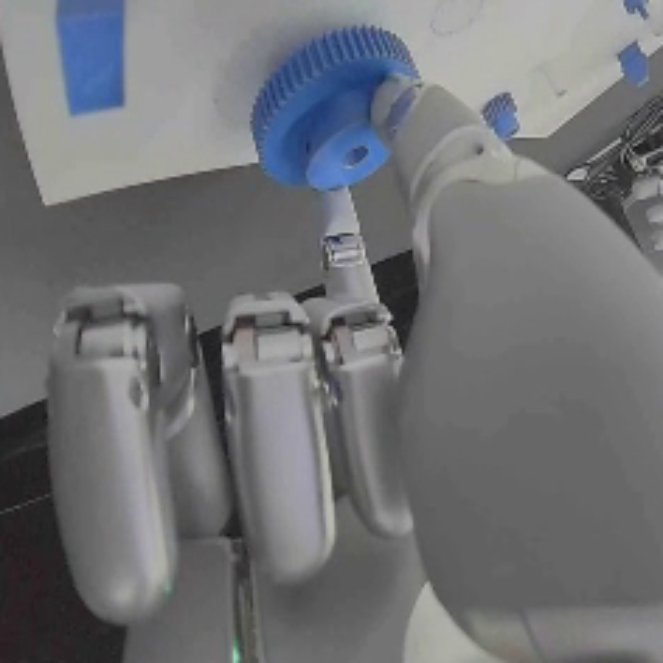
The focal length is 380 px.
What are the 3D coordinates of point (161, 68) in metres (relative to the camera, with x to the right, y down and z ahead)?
(-0.053, -0.057, 0.097)

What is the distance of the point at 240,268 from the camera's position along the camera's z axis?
0.967 feet

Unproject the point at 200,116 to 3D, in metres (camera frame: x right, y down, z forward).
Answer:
(-0.049, -0.057, 0.123)

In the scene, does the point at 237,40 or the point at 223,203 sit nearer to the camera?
the point at 237,40

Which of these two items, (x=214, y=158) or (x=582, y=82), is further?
(x=582, y=82)

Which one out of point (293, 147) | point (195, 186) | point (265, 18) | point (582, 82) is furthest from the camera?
point (582, 82)

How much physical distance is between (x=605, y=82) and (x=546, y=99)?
7.6 cm

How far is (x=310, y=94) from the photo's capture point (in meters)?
0.111

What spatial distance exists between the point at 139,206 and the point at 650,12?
0.292 meters

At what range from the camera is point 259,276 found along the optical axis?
0.330 m

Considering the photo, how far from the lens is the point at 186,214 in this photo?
0.618ft

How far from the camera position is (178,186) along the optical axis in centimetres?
16.4

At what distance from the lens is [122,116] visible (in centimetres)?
10.6

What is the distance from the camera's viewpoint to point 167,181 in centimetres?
15.6

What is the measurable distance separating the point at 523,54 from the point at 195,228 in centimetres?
19.5

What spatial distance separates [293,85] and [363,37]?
0.026 metres

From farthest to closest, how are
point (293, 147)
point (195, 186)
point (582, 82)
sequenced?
1. point (582, 82)
2. point (195, 186)
3. point (293, 147)

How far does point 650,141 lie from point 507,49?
0.632 m

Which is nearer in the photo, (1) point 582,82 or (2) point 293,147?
(2) point 293,147

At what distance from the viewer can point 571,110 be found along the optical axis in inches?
10.32

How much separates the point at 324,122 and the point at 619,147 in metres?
0.715

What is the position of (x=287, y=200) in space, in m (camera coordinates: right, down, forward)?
(-0.027, -0.060, 0.220)

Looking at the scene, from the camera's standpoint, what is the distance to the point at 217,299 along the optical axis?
0.336m
